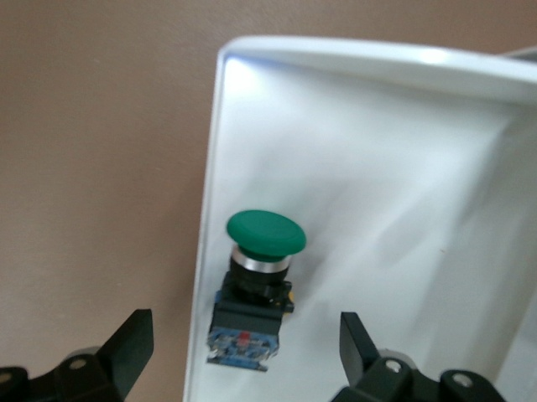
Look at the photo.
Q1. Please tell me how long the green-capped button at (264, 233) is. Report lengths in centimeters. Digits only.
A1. 4

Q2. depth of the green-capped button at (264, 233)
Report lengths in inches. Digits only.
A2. 6

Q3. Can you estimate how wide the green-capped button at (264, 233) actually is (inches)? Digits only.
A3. 1

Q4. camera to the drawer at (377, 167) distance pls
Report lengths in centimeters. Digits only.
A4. 15

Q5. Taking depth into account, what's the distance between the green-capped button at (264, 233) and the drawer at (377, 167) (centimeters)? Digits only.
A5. 6

